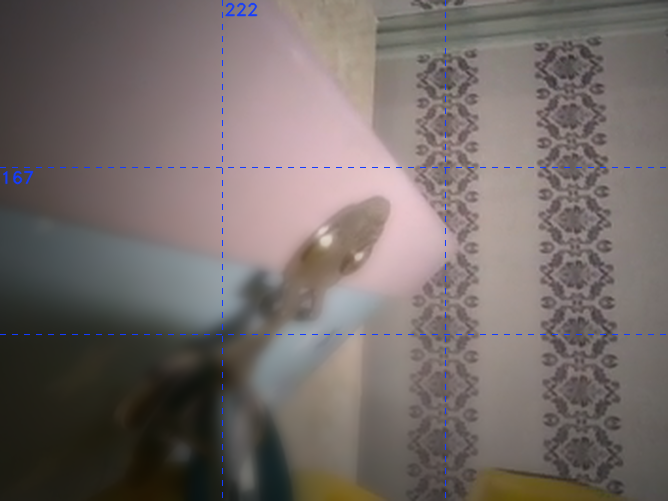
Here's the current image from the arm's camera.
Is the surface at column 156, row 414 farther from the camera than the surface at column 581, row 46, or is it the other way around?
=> surface at column 581, row 46
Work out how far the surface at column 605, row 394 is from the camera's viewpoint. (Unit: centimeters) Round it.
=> 76
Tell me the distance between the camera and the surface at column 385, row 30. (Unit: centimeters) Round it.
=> 90
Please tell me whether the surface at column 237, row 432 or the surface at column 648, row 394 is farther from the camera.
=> surface at column 648, row 394
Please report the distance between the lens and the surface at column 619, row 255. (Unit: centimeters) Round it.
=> 80
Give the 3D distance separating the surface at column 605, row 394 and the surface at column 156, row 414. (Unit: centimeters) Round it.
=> 74
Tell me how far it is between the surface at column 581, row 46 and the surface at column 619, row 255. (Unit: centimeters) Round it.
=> 25
